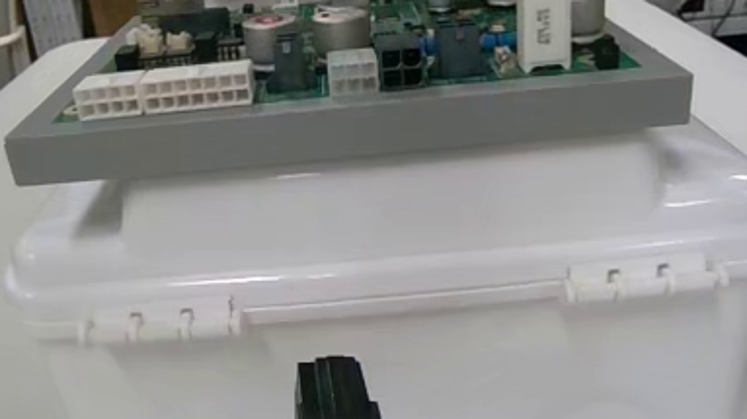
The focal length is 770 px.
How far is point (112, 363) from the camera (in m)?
0.245
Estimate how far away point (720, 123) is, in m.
0.556
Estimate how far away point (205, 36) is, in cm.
27.8
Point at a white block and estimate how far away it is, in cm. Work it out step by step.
Pixel: (543, 12)
Opposite edges: (517, 25), (570, 25)
Apparent size = 570 - 517 = 53 px
Real size ≈ 1.5 cm
Depth = focal length · real size / apparent size = 770 · 1.5 / 53 = 21.8 cm
